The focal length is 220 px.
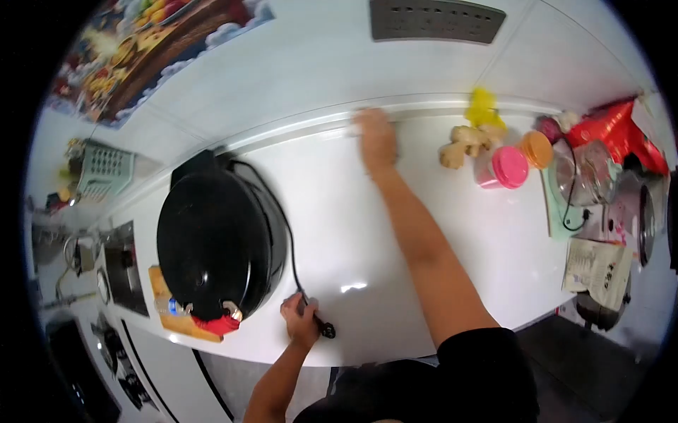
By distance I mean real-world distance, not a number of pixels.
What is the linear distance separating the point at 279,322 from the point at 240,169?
0.414m

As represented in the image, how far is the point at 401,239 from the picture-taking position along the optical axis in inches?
14.53

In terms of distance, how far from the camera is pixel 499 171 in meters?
0.318

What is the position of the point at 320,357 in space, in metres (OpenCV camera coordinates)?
(-0.082, 0.338, 0.445)

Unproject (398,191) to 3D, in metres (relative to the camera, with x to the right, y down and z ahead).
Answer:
(0.081, -0.052, 0.395)

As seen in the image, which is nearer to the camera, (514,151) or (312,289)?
(514,151)

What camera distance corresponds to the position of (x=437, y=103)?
1.297 ft

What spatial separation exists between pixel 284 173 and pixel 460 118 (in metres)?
0.448

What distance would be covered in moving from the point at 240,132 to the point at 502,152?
0.550 meters

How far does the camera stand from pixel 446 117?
447 millimetres

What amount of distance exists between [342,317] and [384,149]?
0.374 meters

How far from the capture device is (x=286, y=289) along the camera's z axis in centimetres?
47.4

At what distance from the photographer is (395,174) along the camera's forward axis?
0.402 meters

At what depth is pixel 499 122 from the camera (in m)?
0.415

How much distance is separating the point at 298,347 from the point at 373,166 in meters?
0.440

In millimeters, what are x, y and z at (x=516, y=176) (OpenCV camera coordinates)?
(295, -78, 307)

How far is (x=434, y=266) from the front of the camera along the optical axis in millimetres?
308

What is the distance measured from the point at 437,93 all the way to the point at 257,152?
454 mm

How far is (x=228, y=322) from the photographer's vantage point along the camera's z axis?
13.41 inches
